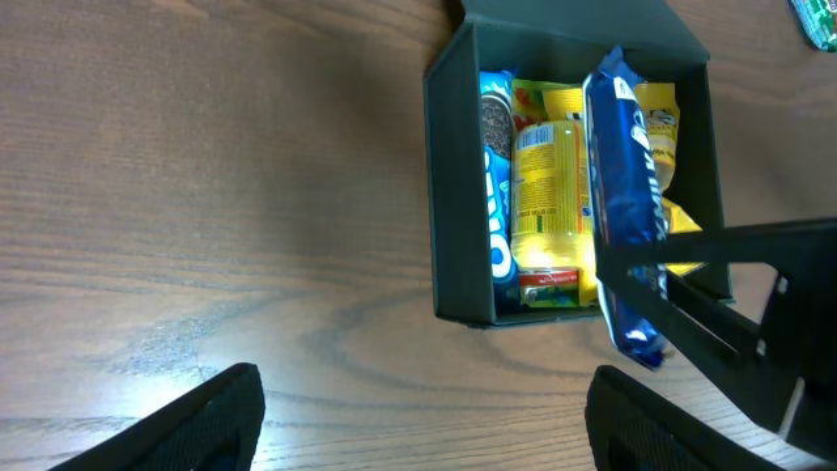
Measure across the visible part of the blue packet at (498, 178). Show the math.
Real size ≈ 15.9 cm
Endpoints: (495, 72), (502, 305)
Size in the image = √((502 − 495)² + (305 − 72)²) = 233 px
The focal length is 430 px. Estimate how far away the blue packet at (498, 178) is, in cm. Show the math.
Distance from the camera = focal length × real size ÷ size in the image = 430 × 15.9 ÷ 233 = 29.3 cm
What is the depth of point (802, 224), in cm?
12.4
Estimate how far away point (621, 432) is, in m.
0.079
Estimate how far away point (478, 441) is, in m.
0.309
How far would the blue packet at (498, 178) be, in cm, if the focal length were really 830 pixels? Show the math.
Distance from the camera = focal length × real size ÷ size in the image = 830 × 15.9 ÷ 233 = 56.6 cm
